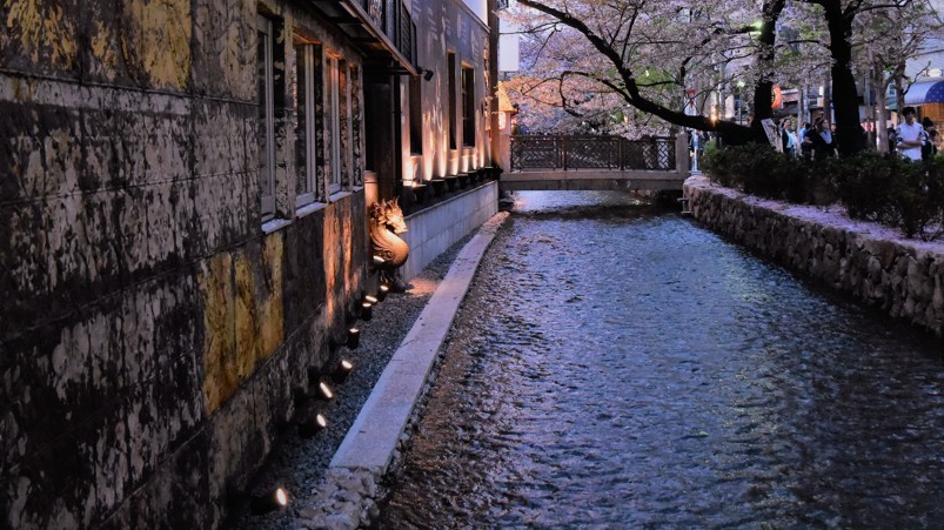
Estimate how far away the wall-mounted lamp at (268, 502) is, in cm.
468.0
